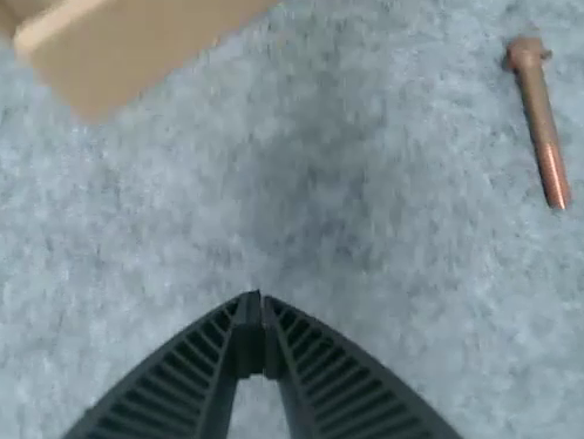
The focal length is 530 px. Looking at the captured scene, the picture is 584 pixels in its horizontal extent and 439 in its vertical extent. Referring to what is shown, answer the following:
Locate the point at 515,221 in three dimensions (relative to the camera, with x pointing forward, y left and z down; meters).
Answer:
(0.212, -0.088, 0.001)

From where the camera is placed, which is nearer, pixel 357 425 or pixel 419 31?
pixel 357 425

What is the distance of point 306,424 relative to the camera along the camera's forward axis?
0.290 feet

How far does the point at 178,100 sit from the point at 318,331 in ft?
0.407

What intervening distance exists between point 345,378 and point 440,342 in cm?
12.4

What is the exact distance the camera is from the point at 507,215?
211 millimetres

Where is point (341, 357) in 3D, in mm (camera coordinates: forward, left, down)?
(106, -10, 27)

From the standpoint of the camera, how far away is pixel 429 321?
0.210 m

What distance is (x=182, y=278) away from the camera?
202mm

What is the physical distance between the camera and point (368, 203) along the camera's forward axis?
209 millimetres

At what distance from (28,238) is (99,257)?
0.094ft

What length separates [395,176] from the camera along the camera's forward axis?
8.25 inches

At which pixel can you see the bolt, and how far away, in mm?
(538, 117), 207 mm

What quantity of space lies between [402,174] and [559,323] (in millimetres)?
85

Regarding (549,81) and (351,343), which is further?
(549,81)

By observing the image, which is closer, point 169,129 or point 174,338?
point 174,338

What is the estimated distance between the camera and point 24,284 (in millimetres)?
203

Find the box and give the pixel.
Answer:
(156, 7)

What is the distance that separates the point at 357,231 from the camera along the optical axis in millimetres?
208
